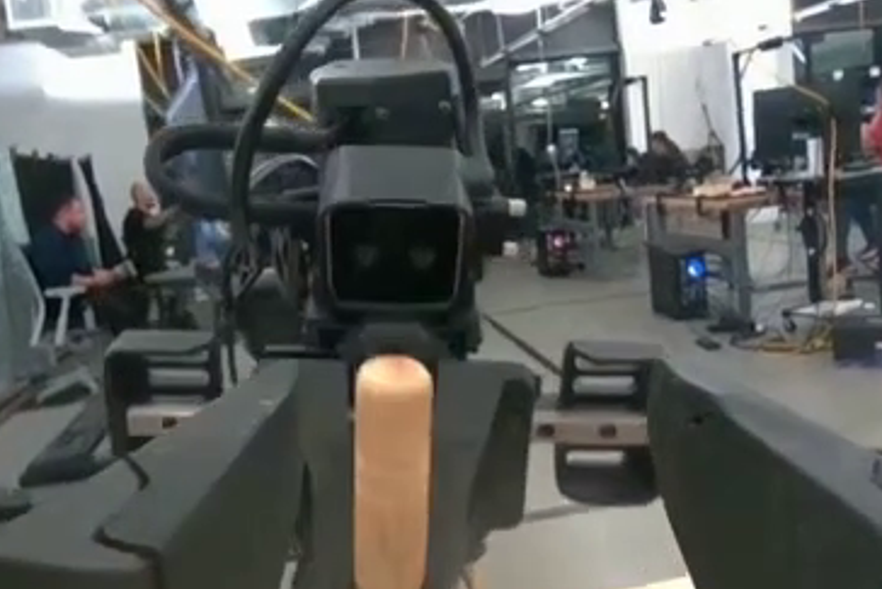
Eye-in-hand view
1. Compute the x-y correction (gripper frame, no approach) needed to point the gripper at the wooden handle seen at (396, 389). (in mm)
Shift 13 mm left and 26 mm down.
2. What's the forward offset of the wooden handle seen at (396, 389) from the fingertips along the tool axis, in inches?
1.8 in forward.
